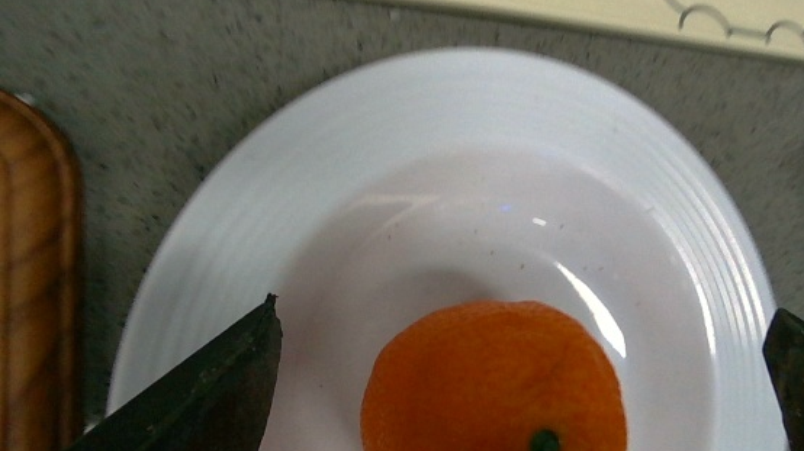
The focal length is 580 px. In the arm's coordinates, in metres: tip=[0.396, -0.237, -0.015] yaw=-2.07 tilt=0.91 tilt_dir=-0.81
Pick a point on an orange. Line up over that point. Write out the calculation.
Orange: at (494, 429)
Where the gripper would land: (433, 351)
Error right in the image ≈ 0.010 m
Error up in the image ≈ -0.018 m
Image right, in the arm's axes = (cos(yaw), sin(yaw)) = (cos(-2.07), sin(-2.07)) = (-0.479, -0.878)
Image up, in the arm's axes = (-sin(yaw), cos(yaw)) = (0.878, -0.479)
Move = error right × image right + error up × image up = 0.010 × (-0.479, -0.878) + (-0.018) × (0.878, -0.479) = (-0.021, 0.000) m
Goal = tip + move = (0.396, -0.237) + (-0.021, 0.000) = (0.375, -0.237) m
Length of the move = √((-0.021)² + 0.000²) = 0.021 m
Already lined up (within 0.02 m)? 0.021 ≥ 0.02, so no
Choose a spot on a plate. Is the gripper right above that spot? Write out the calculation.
Plate: at (697, 244)
Where the gripper would land: (433, 351)
Error right in the image ≈ 0.103 m
Error up in the image ≈ 0.045 m
Image right, in the arm's axes = (cos(yaw), sin(yaw)) = (cos(-2.07), sin(-2.07)) = (-0.479, -0.878)
Image up, in the arm's axes = (-sin(yaw), cos(yaw)) = (0.878, -0.479)
Move = error right × image right + error up × image up = 0.103 × (-0.479, -0.878) + 0.045 × (0.878, -0.479) = (-0.010, -0.112) m
Goal = tip + move = (0.396, -0.237) + (-0.010, -0.112) = (0.386, -0.349) m
Length of the move = √((-0.010)² + (-0.112)²) = 0.112 m
Lined up (within 0.02 m)? 0.112 ≥ 0.02, so no
